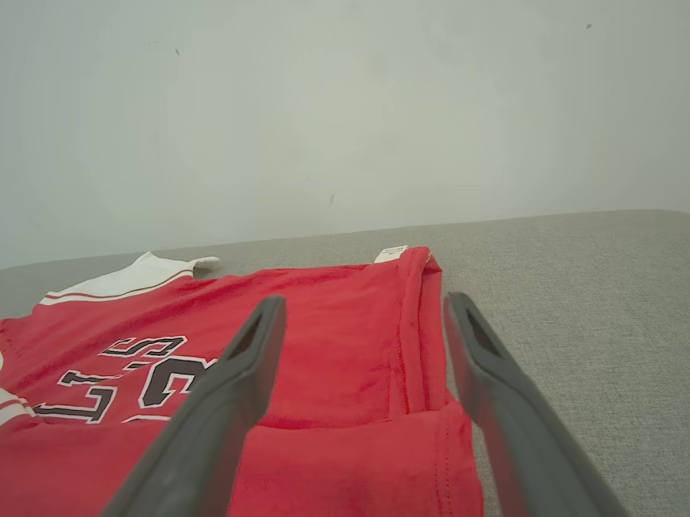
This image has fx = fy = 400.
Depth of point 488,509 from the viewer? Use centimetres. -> 17.8
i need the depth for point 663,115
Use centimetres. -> 51.2
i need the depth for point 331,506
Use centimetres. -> 18.1
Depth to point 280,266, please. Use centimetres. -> 42.3
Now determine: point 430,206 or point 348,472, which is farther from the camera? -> point 430,206
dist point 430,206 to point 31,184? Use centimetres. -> 70.3
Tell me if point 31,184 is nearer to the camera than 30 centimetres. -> no
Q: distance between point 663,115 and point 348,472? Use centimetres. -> 62.8
